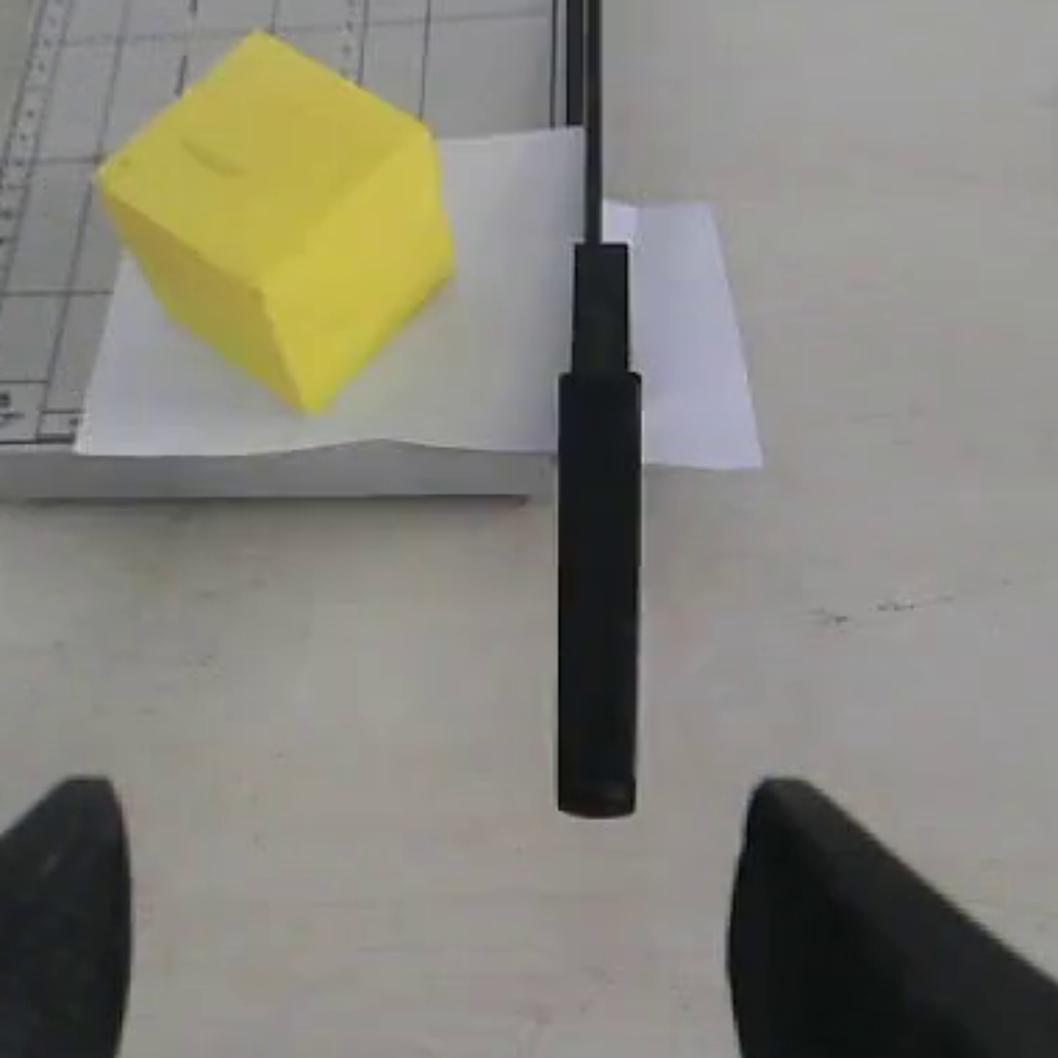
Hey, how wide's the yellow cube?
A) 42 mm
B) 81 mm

B

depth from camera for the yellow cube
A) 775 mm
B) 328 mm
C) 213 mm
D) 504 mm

B

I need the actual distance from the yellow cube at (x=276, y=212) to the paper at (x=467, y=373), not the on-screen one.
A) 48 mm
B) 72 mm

B

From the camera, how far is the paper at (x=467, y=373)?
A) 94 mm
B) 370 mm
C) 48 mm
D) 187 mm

B

